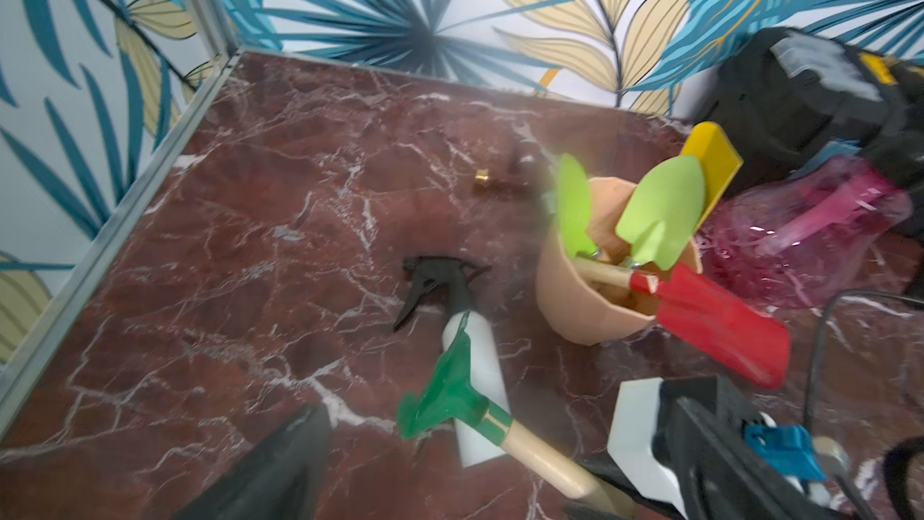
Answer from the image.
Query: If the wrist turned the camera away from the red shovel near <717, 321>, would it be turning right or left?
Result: left
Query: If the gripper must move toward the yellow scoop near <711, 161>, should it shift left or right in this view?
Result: right
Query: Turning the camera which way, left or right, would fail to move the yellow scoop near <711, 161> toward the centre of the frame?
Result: left
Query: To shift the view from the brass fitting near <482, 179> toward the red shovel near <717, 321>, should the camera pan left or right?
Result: right
